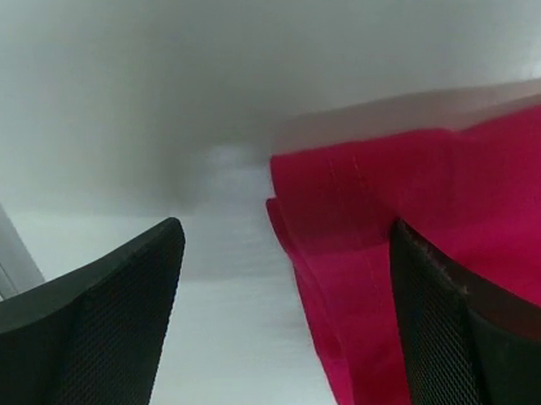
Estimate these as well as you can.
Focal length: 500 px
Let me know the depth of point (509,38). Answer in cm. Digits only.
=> 12.1
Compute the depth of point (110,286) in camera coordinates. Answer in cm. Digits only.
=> 10.0
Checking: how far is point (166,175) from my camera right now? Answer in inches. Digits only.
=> 5.9
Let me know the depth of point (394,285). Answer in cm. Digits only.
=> 14.1
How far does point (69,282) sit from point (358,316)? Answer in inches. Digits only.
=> 4.0
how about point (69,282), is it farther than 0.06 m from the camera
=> yes
